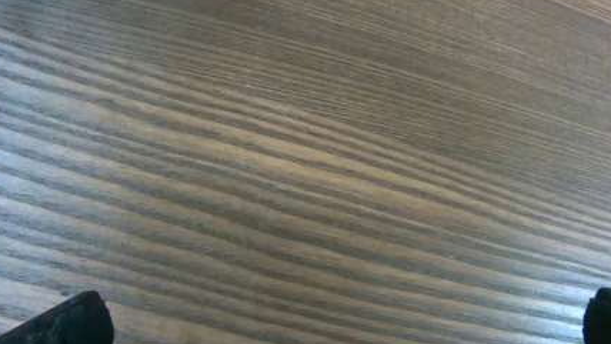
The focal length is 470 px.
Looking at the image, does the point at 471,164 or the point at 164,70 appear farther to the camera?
the point at 471,164

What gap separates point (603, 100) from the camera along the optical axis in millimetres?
247

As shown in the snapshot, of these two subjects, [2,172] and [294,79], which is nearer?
[2,172]

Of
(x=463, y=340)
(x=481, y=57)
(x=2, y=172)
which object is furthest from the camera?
(x=481, y=57)

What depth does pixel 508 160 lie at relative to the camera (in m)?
0.219

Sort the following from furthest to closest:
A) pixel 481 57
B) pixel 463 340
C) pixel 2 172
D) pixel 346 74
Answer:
pixel 481 57
pixel 346 74
pixel 463 340
pixel 2 172

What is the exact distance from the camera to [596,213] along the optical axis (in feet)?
0.734

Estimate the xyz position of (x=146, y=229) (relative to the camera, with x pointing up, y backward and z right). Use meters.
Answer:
(-0.020, -0.171, -0.056)

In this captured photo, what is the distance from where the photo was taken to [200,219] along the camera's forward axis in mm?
177

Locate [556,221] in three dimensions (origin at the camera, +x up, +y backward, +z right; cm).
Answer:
(-2.5, -21.6, 12.2)

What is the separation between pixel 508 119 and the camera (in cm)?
22.6

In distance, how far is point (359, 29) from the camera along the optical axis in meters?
0.219

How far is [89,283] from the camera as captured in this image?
6.39 inches

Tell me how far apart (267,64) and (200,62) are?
0.028 m

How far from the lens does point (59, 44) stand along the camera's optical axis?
18.2cm

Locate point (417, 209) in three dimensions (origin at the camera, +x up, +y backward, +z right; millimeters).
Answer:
(-16, -199, 49)

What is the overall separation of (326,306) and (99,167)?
0.319ft

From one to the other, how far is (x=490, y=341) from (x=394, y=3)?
165 mm

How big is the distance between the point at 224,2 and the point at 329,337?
0.147m

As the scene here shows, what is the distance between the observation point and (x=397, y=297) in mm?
186

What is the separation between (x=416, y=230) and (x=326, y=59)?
86 millimetres

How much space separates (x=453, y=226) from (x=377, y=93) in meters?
0.069
